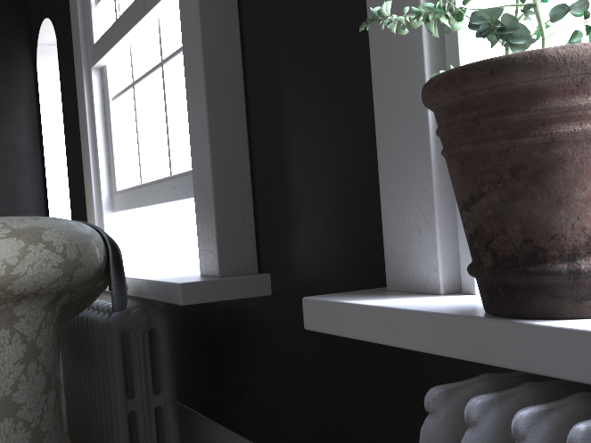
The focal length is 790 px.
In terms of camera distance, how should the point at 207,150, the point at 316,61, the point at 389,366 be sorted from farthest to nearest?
the point at 207,150
the point at 316,61
the point at 389,366

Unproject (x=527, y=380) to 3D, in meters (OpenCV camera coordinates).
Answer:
(0.35, 0.24, 1.19)

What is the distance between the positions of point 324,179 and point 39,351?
92 cm

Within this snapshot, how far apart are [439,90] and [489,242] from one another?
0.71 ft

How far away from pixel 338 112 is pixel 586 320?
43.3 inches

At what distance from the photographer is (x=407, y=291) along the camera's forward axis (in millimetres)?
1553

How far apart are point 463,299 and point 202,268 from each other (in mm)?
1345

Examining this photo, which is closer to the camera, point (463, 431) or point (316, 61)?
point (463, 431)

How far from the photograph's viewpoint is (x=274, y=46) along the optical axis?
7.58 ft

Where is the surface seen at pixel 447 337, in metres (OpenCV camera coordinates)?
(0.23, 0.17, 1.20)

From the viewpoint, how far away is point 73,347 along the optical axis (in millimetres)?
3415

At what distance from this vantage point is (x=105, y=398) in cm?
288

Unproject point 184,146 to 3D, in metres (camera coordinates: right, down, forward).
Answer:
(-0.42, -0.28, 2.99)

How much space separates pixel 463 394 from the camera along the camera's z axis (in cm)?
113

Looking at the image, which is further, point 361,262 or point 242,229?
point 242,229

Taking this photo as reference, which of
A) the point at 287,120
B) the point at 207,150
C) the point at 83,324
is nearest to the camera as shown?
the point at 287,120

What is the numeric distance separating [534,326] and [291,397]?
56.5 inches

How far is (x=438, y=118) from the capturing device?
116 cm

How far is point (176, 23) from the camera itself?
2970 mm

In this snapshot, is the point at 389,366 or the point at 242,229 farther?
the point at 242,229

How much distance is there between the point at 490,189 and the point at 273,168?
4.44 ft

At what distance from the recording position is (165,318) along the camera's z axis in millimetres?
2882

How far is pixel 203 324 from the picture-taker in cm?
302
